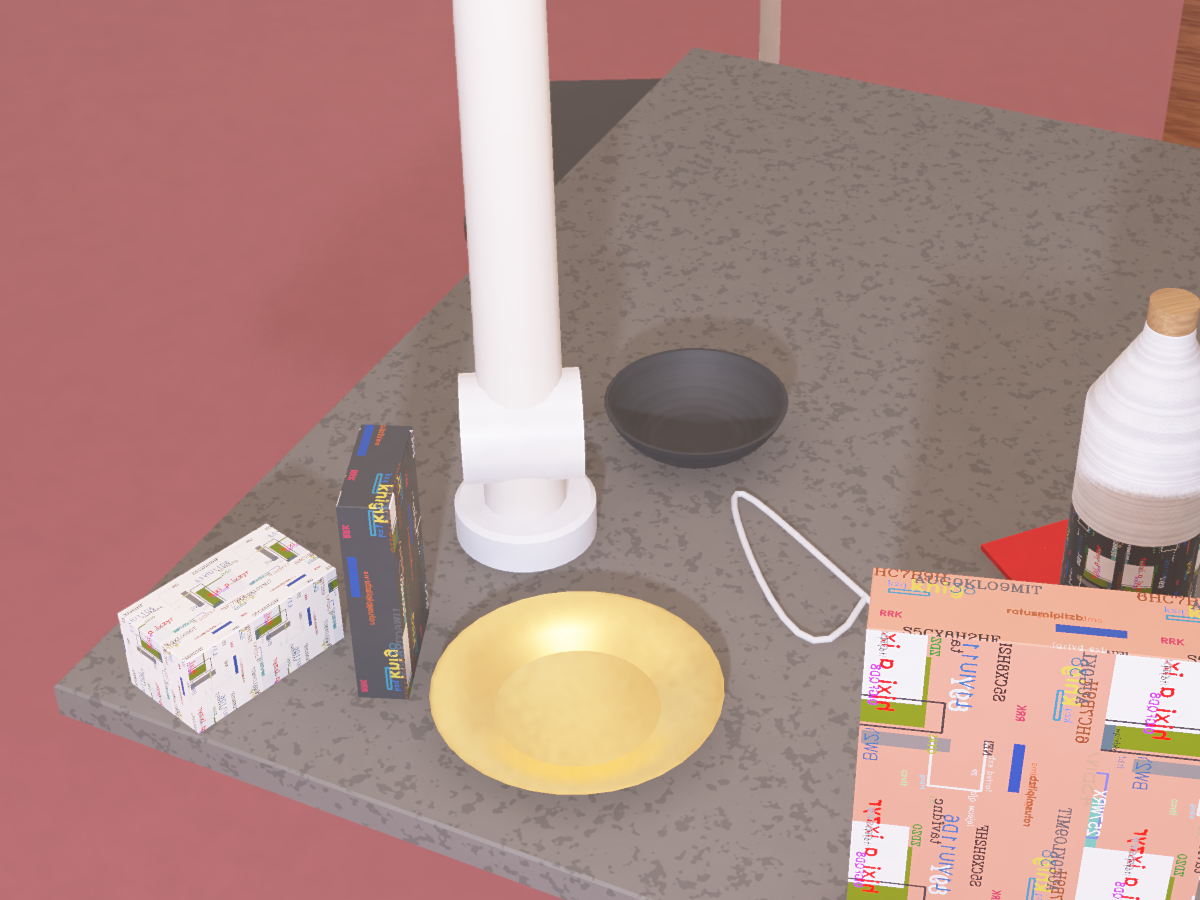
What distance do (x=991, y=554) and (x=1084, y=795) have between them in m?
0.414

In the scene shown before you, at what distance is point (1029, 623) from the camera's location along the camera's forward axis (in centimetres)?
113.9

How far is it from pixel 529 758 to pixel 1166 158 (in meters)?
0.997

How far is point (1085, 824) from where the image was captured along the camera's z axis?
1196 millimetres

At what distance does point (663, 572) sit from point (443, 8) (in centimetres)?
286.0

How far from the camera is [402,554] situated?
1.427 meters

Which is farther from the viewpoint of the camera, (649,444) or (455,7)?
(649,444)

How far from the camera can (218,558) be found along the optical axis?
1498mm

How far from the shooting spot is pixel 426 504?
5.411 feet

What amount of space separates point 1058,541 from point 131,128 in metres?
2.651

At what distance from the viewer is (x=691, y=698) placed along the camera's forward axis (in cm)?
145.2

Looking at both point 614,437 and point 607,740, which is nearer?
point 607,740

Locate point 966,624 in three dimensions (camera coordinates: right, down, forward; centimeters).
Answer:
(19.6, 9.3, 113.9)

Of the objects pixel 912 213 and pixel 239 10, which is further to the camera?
pixel 239 10

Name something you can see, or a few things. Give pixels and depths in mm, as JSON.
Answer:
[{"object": "plate", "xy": [576, 692], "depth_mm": 1472}, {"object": "box", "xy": [232, 626], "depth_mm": 1441}]

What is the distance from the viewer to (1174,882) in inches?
47.70

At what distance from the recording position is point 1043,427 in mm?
1714

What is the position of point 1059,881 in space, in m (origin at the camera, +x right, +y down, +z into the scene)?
(0.264, 0.248, 1.227)
